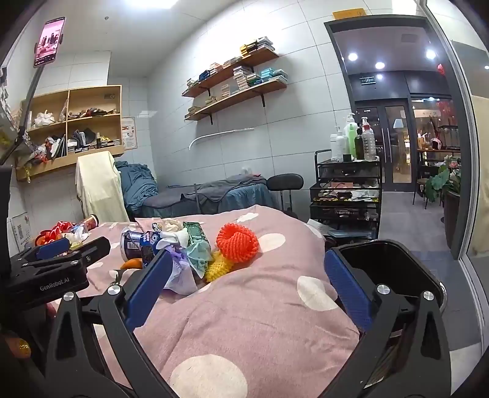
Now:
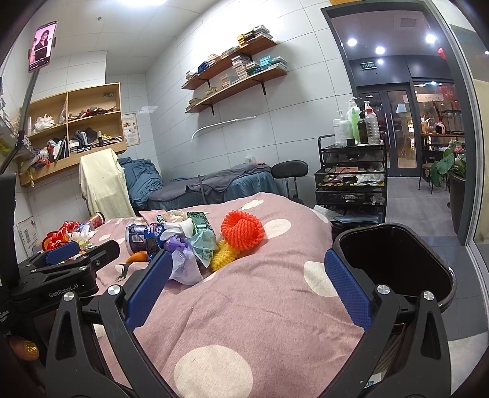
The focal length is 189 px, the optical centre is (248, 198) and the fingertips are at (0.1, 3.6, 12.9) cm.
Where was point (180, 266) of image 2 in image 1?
[176, 276]
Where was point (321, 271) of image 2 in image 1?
[314, 285]
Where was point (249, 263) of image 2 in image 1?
[244, 276]
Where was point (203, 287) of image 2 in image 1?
[198, 297]
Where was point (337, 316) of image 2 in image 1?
[329, 329]
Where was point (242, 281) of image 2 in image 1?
[237, 293]
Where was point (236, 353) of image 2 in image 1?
[231, 362]
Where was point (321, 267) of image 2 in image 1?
[313, 282]
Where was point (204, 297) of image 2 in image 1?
[200, 307]
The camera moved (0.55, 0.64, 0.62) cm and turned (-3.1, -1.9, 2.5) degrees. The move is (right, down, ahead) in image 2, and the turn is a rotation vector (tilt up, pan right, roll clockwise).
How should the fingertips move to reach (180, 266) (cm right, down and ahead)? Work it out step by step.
Match in image 1: (176, 276)
Lens distortion: too large to triangulate
Depth ≈ 24.5 cm
Right of the camera ≈ -9.7 cm
Down from the camera ≈ 9.8 cm
Offset = (right, down, depth) − fingertips = (-9.7, 9.8, 24.5) − (0.1, 3.6, 12.9) = (-9.8, 6.2, 11.6) cm
Would closing now pinch that exact spot? no
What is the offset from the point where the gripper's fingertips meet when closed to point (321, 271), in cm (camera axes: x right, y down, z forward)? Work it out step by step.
Match in image 1: (314, 285)
Lens distortion: too large to triangulate
Depth ≈ 22.1 cm
Right of the camera ≈ 9.7 cm
Down from the camera ≈ 9.6 cm
Offset = (right, down, depth) − fingertips = (9.7, 9.6, 22.1) − (0.1, 3.6, 12.9) = (9.6, 6.0, 9.2) cm
Would closing now pinch that exact spot? no
